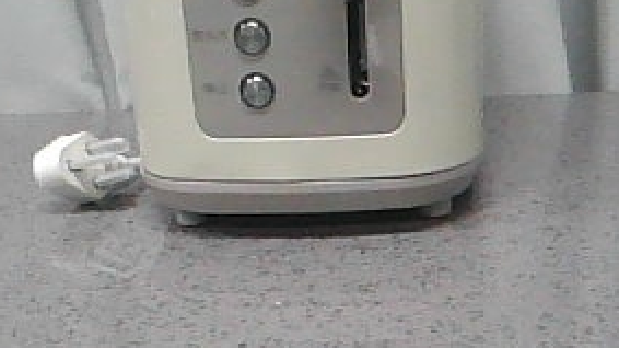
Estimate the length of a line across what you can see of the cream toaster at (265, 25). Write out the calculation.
True size ~ 13.9 cm
Edge pixels: (127, 27), (479, 24)
Size in the image = sqrt((479 - 127)**2 + (27 - 24)**2) = 352 px
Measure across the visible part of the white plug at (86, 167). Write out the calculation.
True size ~ 3.3 cm
Edge pixels: (86, 132), (86, 202)
Size in the image = 202 - 132 = 70 px
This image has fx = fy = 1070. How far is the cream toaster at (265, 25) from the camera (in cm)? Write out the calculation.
Depth = focal length * true size / size in the image = 1070 * 13.9 / 352 = 42.3 cm
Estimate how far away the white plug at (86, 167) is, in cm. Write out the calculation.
Depth = focal length * true size / size in the image = 1070 * 3.3 / 70 = 50.4 cm
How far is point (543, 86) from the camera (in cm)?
67.3
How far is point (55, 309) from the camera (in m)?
0.391
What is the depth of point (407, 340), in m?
0.356
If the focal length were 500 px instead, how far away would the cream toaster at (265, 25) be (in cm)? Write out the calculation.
Depth = focal length * true size / size in the image = 500 * 13.9 / 352 = 19.7 cm
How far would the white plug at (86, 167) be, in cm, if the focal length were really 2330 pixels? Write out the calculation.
Depth = focal length * true size / size in the image = 2330 * 3.3 / 70 = 109.8 cm
